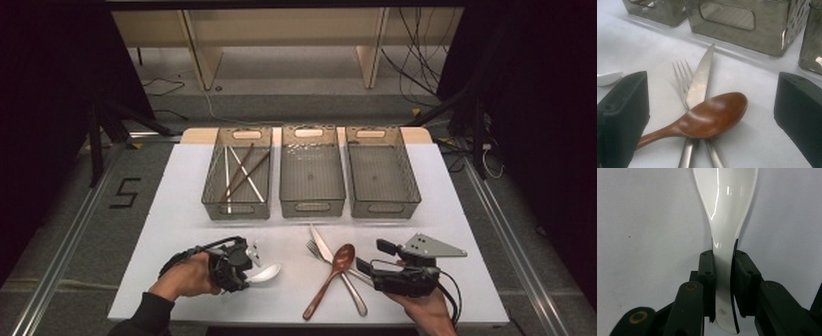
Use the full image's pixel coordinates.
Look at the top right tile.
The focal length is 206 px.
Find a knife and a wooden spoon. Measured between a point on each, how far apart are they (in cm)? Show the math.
Knife: pixel (701, 74), depth: about 24.3 cm
Wooden spoon: pixel (706, 117), depth: about 18.4 cm
Gap in the image plane: about 3.7 cm
Depth gap = 24.3 - 18.4 = 5.9 cm
Straight-line distance = sqrt(gap in the image plane^2 + depth gap^2) = sqrt(3.7^2 + 5.9^2) = 7.0 cm
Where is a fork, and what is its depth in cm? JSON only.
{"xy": [682, 74], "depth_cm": 26.8}
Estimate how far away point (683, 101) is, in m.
0.24
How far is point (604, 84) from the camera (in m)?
0.28
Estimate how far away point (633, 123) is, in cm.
7.8
